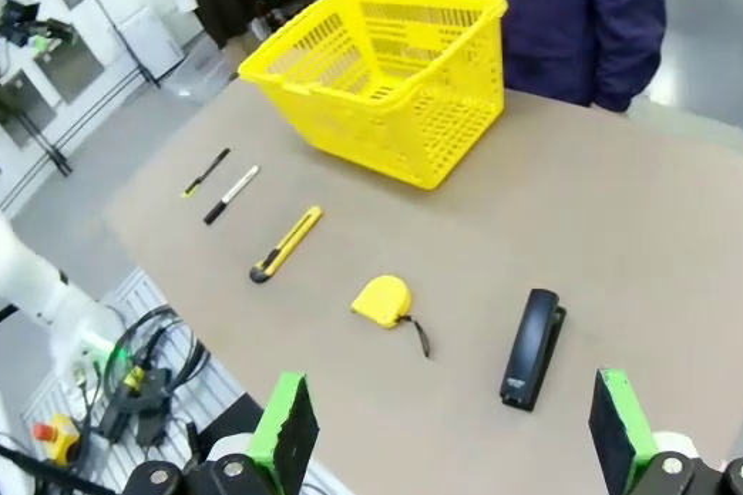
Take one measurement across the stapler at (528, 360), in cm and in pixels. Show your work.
Actual size ≈ 11.8 cm
Opposite edges: (513, 405), (551, 292)
Apparent size = √((551 − 513)² + (405 − 292)²) = 119 px
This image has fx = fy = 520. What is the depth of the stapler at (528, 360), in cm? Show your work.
Depth = focal length × actual size / apparent size = 520 × 11.8 / 119 = 51.6 cm
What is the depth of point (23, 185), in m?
3.177
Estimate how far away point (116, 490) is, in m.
0.692
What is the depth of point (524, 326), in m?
0.495
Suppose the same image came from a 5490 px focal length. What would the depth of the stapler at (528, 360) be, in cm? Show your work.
Depth = focal length × actual size / apparent size = 5490 × 11.8 / 119 = 544.4 cm
